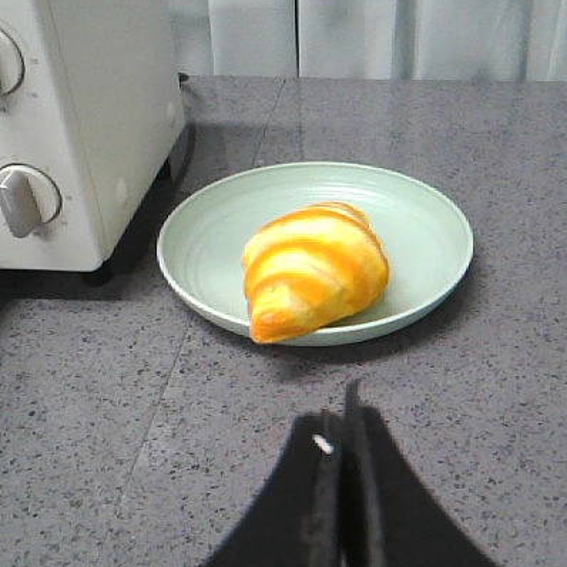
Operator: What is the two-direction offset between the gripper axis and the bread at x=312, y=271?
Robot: 12 mm left / 53 mm down.
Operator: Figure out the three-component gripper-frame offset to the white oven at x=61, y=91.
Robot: 135 mm left / 33 mm up / 258 mm forward.
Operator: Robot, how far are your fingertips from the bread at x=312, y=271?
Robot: 243 mm.
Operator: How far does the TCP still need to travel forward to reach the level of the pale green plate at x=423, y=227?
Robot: 358 mm.
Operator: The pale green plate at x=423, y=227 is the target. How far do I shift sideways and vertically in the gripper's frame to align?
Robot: 60 mm right / 66 mm down.
